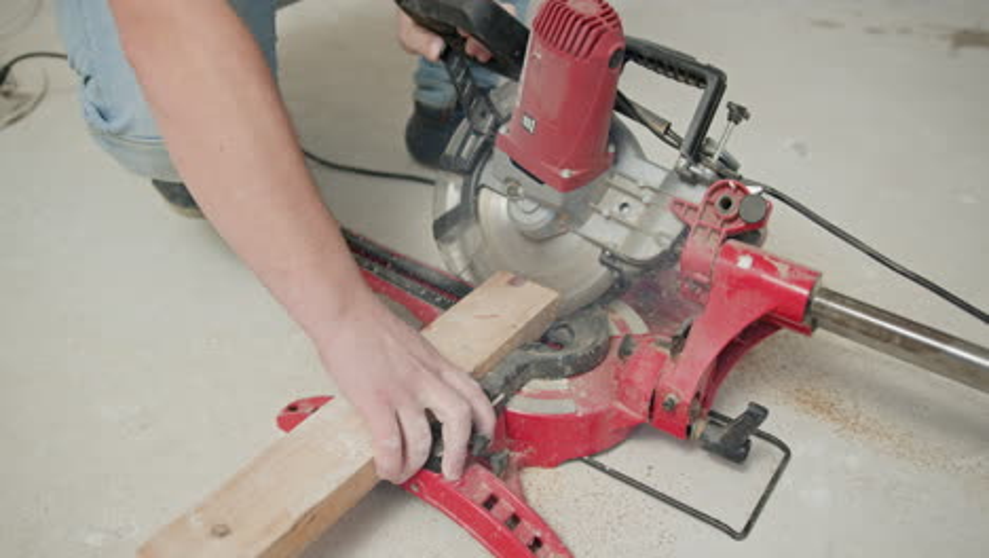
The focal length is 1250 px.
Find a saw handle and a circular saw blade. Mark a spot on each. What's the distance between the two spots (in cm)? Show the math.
Saw handle: pixel (685, 77), depth ≈ 113.0 cm
Circular saw blade: pixel (514, 248), depth ≈ 124.2 cm
Difference across the image ≈ 21.6 cm
Depth difference = 124.2 − 113.0 = 11.2 cm
Straight-line distance = √(difference across the image² + depth difference²) = √(21.6² + 11.2²) = 24.3 cm
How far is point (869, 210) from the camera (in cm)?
146.3
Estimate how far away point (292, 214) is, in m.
0.981
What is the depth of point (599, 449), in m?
1.136
